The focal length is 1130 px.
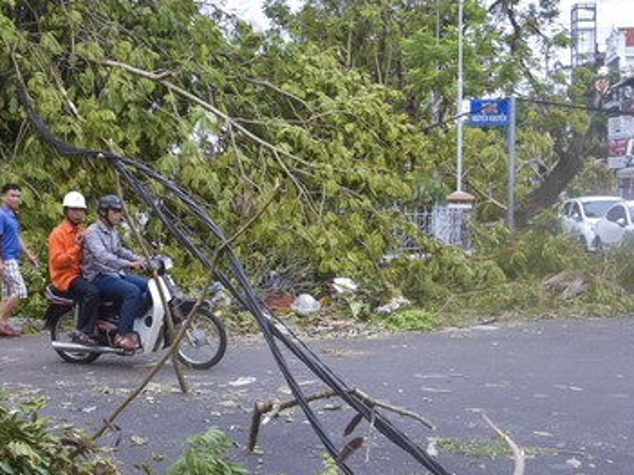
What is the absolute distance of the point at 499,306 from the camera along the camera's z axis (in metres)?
16.3

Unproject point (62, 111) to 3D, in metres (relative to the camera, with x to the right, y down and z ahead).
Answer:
(-3.45, -1.72, 15.00)

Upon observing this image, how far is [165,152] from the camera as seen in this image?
51.0ft

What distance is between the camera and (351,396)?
411cm

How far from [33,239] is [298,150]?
159 inches

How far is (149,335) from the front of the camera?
35.4 ft

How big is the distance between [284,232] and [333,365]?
437 centimetres

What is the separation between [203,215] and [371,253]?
11145mm

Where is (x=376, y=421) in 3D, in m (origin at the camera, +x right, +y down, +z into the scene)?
(0.20, 0.63, 3.90)

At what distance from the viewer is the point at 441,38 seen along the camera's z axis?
27.5m

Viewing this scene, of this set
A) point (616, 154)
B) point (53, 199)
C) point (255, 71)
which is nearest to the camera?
point (53, 199)

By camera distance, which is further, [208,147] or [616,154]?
[616,154]

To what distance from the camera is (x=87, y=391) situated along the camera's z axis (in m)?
9.39

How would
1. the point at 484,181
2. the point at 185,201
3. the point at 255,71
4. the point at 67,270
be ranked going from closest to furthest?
the point at 185,201
the point at 67,270
the point at 255,71
the point at 484,181

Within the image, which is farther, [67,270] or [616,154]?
[616,154]

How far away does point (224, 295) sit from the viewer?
15121 millimetres

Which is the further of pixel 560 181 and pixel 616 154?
pixel 616 154

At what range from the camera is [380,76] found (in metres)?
31.5

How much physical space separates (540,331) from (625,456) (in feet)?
23.5

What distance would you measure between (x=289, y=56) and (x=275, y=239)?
3468mm

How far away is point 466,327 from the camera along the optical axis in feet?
48.9

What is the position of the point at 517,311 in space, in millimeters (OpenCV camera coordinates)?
(2753, 1024, 16201)

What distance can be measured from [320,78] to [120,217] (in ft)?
21.5
